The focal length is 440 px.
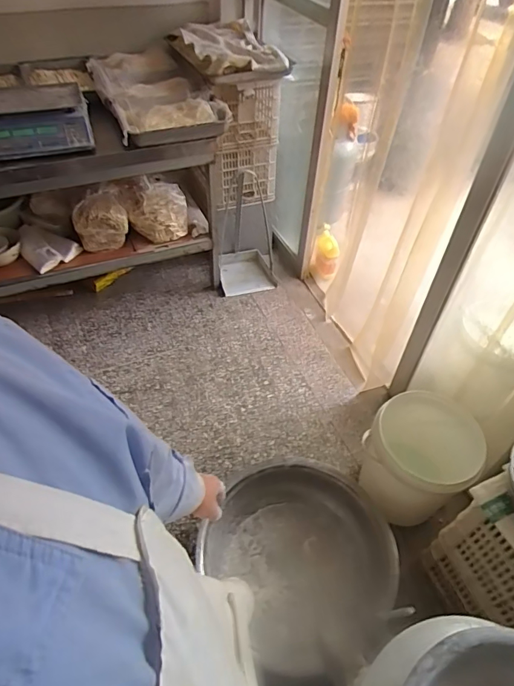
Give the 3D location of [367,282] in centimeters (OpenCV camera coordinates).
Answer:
(58.7, -32.0, 236.1)

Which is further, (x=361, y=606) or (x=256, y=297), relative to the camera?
(x=256, y=297)

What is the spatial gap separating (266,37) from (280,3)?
0.223m

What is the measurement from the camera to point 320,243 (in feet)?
7.147

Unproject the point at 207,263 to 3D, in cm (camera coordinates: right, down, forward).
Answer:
(-24.9, -39.6, 221.2)

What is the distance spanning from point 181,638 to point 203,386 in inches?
59.41

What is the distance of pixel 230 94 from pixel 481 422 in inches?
60.50

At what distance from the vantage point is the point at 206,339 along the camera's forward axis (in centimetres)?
193.1

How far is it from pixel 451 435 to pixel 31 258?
1.585 metres

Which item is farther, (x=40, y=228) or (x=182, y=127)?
(x=40, y=228)

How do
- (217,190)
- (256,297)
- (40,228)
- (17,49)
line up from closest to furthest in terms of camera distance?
(17,49), (40,228), (217,190), (256,297)

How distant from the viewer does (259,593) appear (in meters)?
1.322

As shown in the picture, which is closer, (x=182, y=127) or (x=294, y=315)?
(x=182, y=127)

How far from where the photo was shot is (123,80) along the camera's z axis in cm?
170.1

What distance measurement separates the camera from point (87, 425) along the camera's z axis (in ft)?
0.860

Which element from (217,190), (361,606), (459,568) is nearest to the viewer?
(459,568)

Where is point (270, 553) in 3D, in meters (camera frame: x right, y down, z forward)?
(0.041, 0.659, 1.388)

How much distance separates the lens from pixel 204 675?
287 millimetres

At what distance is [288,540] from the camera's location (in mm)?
1397

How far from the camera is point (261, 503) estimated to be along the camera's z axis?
1452 millimetres

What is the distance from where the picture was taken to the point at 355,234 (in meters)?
1.893

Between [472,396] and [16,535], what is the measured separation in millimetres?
1638

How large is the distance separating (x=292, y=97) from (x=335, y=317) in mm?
1162
